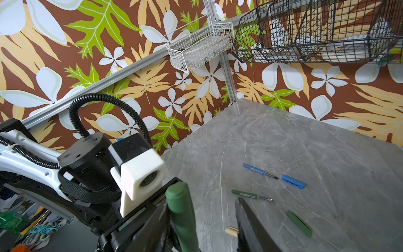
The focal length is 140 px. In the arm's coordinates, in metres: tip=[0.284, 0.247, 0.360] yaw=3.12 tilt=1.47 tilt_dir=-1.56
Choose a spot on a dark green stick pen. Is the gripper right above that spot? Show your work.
Dark green stick pen: pixel (246, 194)
Going straight down, the gripper lands at: (201, 206)
Error right in the image ≈ 0.025 m
Error up in the image ≈ 0.206 m
Image right, in the arm's axes = (cos(yaw), sin(yaw)) = (cos(3.12), sin(3.12)) = (-1.000, 0.022)
Image up, in the arm's axes = (-sin(yaw), cos(yaw)) = (-0.022, -1.000)
Move = error right × image right + error up × image up = 0.025 × (-1.000, 0.022) + 0.206 × (-0.022, -1.000) = (-0.030, -0.205) m
New position = tip + move = (0.284, 0.247) + (-0.030, -0.205) = (0.254, 0.042) m
Length of the move = √((-0.030)² + (-0.205)²) = 0.207 m
Lined up (within 0.02 m)? 0.207 ≥ 0.02, so no
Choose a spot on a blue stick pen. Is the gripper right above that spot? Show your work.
Blue stick pen: pixel (259, 171)
Going straight down, the gripper lands at: (201, 206)
Error right in the image ≈ 0.086 m
Error up in the image ≈ 0.269 m
Image right, in the arm's axes = (cos(yaw), sin(yaw)) = (cos(3.12), sin(3.12)) = (-1.000, 0.022)
Image up, in the arm's axes = (-sin(yaw), cos(yaw)) = (-0.022, -1.000)
Move = error right × image right + error up × image up = 0.086 × (-1.000, 0.022) + 0.269 × (-0.022, -1.000) = (-0.092, -0.267) m
New position = tip + move = (0.284, 0.247) + (-0.092, -0.267) = (0.192, -0.020) m
Length of the move = √((-0.092)² + (-0.267)²) = 0.282 m
Lined up (within 0.02 m)? 0.282 ≥ 0.02, so no
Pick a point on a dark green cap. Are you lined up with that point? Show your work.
Dark green cap: pixel (298, 223)
Going straight down, the gripper lands at: (201, 206)
Error right in the image ≈ 0.124 m
Error up in the image ≈ 0.113 m (measured in the arm's xy plane; from this camera angle, the point appears below the landing spot)
Image right, in the arm's axes = (cos(yaw), sin(yaw)) = (cos(3.12), sin(3.12)) = (-1.000, 0.022)
Image up, in the arm's axes = (-sin(yaw), cos(yaw)) = (-0.022, -1.000)
Move = error right × image right + error up × image up = 0.124 × (-1.000, 0.022) + 0.113 × (-0.022, -1.000) = (-0.126, -0.110) m
New position = tip + move = (0.284, 0.247) + (-0.126, -0.110) = (0.158, 0.137) m
Length of the move = √((-0.126)² + (-0.110)²) = 0.167 m
Lined up (within 0.02 m)? 0.167 ≥ 0.02, so no
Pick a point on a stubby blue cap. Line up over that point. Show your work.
Stubby blue cap: pixel (293, 182)
Going straight down, the gripper lands at: (201, 206)
Error right in the image ≈ 0.163 m
Error up in the image ≈ 0.209 m
Image right, in the arm's axes = (cos(yaw), sin(yaw)) = (cos(3.12), sin(3.12)) = (-1.000, 0.022)
Image up, in the arm's axes = (-sin(yaw), cos(yaw)) = (-0.022, -1.000)
Move = error right × image right + error up × image up = 0.163 × (-1.000, 0.022) + 0.209 × (-0.022, -1.000) = (-0.168, -0.205) m
New position = tip + move = (0.284, 0.247) + (-0.168, -0.205) = (0.116, 0.042) m
Length of the move = √((-0.168)² + (-0.205)²) = 0.265 m
Lined up already (within 0.02 m)? 0.265 ≥ 0.02, so no
